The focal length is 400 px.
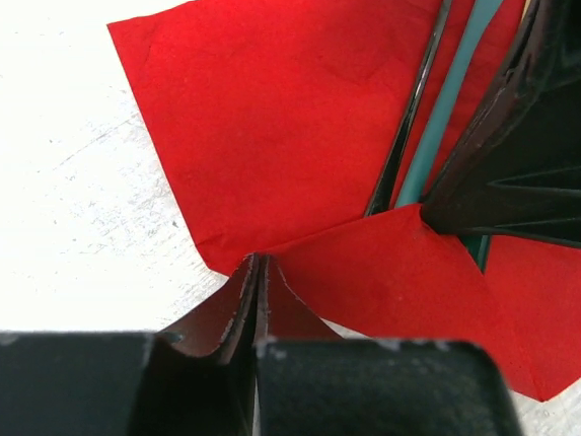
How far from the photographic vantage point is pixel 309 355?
0.032 m

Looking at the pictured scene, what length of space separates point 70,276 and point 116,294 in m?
0.019

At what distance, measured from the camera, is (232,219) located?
0.508 ft

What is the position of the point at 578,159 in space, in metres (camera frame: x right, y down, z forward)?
(0.073, -0.015, 0.102)

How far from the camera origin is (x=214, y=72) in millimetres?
161

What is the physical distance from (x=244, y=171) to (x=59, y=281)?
0.081 meters

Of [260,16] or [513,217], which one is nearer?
[513,217]

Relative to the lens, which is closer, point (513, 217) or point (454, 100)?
point (513, 217)

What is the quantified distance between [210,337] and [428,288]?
0.338 ft

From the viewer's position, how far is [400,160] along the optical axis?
0.538ft

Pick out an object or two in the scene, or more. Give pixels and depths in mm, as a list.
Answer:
- teal handle [463, 65]: 171 mm
- slim dark grey fork [416, 100]: 167 mm

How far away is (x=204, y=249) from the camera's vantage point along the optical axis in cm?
15.2

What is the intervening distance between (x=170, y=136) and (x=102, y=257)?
0.053 m

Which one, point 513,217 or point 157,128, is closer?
point 513,217

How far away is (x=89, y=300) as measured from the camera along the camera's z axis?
0.479 ft

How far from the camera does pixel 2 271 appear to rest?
0.144 metres

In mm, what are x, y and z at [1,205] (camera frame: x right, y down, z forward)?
(-110, -5, 147)

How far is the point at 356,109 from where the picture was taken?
6.53 inches
